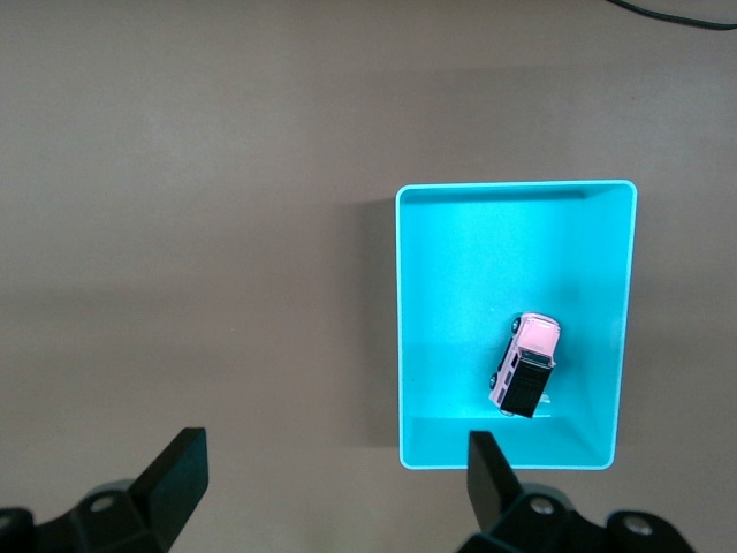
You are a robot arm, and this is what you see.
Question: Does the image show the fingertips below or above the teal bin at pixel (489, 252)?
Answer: below

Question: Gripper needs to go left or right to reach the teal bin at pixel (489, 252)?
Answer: right

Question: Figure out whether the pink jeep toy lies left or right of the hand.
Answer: right

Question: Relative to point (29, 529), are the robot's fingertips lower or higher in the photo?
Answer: higher

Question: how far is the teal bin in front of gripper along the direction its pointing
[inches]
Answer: 16.0 in

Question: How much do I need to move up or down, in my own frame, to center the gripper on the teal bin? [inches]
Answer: up: 1.8 in

